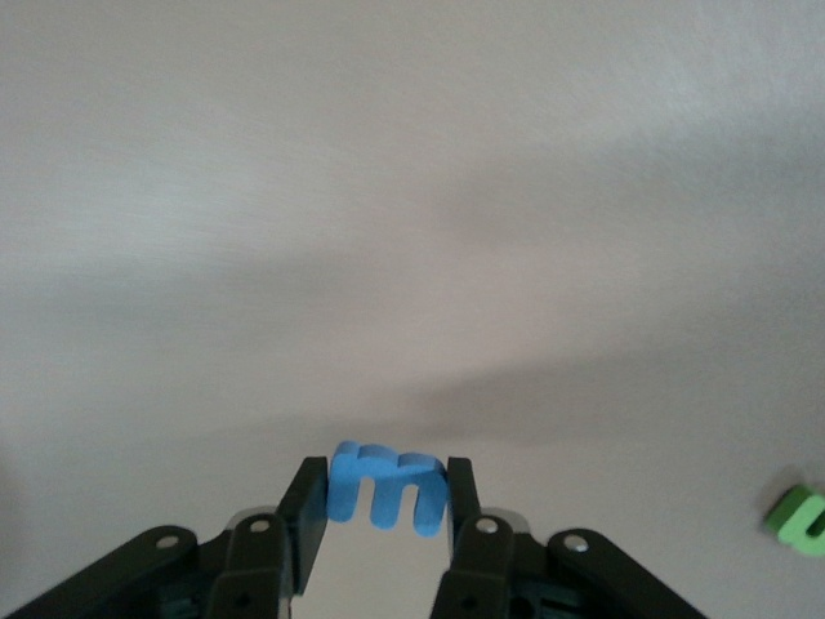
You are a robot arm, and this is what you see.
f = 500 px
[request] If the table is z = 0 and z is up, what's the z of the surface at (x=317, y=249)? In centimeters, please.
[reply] About 0.0 centimeters
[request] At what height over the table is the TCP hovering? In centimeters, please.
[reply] About 4.6 centimeters
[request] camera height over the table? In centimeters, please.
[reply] About 19.0 centimeters
